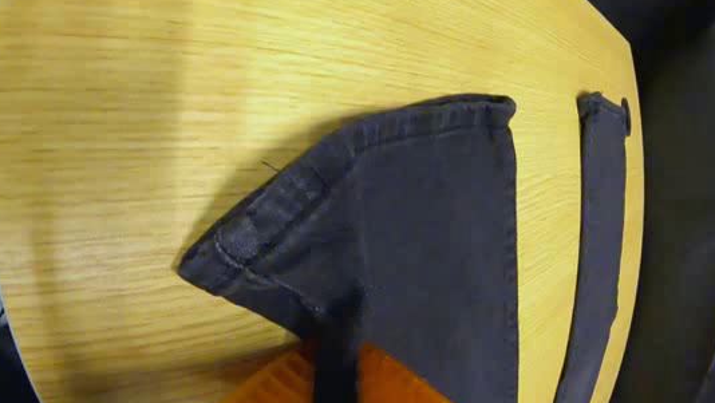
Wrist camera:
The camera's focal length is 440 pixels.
**Question:** Could you estimate how far the surface at <676, 146> is from the camera? Roughly is fine.
**Answer:** Around 526 millimeters.

**Question:** please estimate depth for the surface at <212, 340>
Roughly is fine.
**Answer:** Around 124 millimeters.

**Question:** whether the surface at <617, 81> is farther from the viewer than the surface at <23, 313>
Write 1 for yes and 0 for no.
**Answer:** 1

**Question:** What is the distance between the camera and the surface at <225, 252>? Roughly is fine.
**Answer:** Around 121 millimeters.

**Question:** From where this photo was taken, how far away is the surface at <162, 257>? Roughly is fine.
**Answer:** Around 113 millimeters.

**Question:** Estimate the camera's range to the surface at <453, 326>. Roughly is fine.
**Answer:** Around 194 millimeters.

